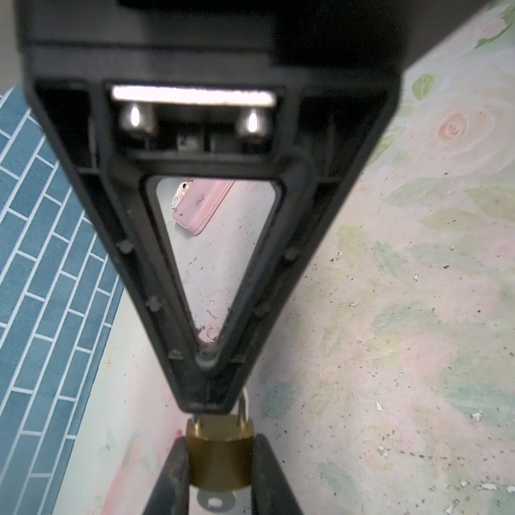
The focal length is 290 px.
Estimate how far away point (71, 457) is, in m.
0.534
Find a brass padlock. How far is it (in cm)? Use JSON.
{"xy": [219, 435], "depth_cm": 8.6}
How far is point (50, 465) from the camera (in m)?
0.543
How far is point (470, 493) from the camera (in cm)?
19.2
